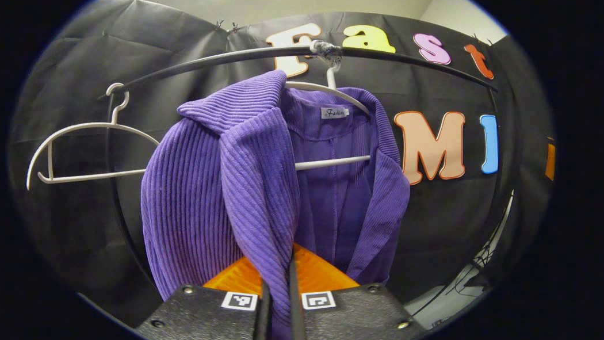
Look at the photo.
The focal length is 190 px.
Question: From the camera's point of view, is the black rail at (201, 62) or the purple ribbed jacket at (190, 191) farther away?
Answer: The black rail, I'd say.

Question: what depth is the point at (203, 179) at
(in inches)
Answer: It's roughly 3.7 in from the lens.

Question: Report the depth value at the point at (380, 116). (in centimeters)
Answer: I'd estimate 21.9 cm.

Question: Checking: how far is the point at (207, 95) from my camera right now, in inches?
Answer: Somewhere near 25.3 in.

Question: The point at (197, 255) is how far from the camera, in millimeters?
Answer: Approximately 90 mm.

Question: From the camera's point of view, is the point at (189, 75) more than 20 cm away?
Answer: Yes

